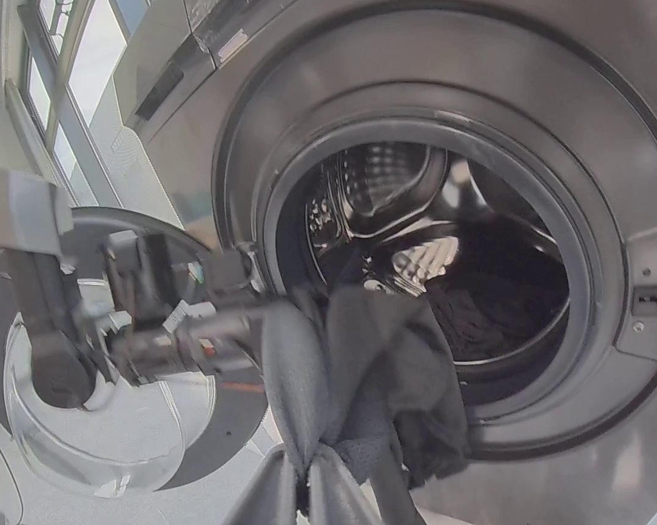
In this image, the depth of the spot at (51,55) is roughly 62.1 in.
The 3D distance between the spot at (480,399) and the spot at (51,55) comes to 120.4 in.
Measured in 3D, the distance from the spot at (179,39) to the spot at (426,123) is 9.0 in.
